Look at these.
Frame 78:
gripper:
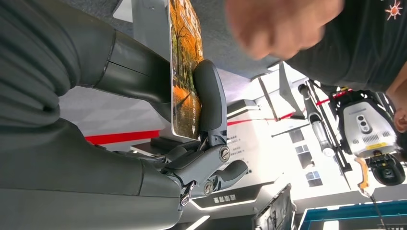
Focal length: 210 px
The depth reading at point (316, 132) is 162 cm.
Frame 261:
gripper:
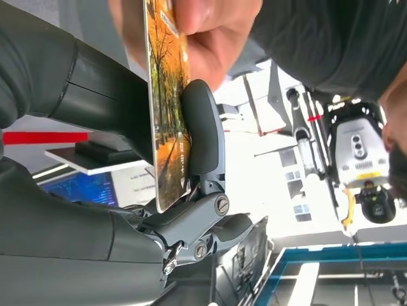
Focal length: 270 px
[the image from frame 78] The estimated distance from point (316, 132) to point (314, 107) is 19 cm.
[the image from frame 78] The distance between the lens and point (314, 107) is 161 cm.
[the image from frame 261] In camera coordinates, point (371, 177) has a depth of 157 cm.
